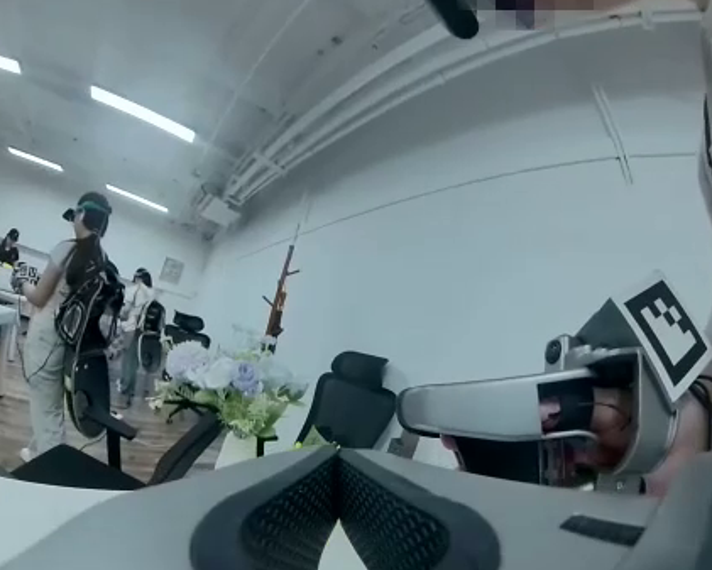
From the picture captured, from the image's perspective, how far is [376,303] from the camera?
1.51 meters

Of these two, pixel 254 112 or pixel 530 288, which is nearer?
pixel 530 288

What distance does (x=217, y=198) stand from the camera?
3492mm

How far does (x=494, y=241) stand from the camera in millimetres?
1141

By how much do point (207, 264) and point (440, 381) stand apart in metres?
5.79

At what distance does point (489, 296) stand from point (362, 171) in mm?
1526

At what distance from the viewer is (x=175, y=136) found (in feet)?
9.82

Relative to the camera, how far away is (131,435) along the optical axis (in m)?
0.65

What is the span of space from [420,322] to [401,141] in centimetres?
144.9

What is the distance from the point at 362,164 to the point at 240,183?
1.65 meters

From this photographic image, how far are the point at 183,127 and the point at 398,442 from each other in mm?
3029

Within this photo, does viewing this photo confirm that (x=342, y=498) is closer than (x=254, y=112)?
Yes

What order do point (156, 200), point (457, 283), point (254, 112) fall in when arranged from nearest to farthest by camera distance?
point (457, 283) < point (254, 112) < point (156, 200)

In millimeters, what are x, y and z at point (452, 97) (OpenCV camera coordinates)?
(720, -1411, 1664)

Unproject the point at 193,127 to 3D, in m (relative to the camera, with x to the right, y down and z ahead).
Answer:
(-2.147, -2.206, 2.865)

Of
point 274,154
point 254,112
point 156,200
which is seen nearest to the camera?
point 274,154

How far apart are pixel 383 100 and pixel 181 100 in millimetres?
2674

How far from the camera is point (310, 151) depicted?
211.7 centimetres

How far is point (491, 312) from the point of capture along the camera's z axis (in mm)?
1045

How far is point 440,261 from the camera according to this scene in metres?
1.31

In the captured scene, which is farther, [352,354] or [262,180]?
[262,180]

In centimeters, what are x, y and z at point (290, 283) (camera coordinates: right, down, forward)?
(-60.1, -2.1, 228.7)

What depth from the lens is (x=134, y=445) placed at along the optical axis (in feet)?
4.32
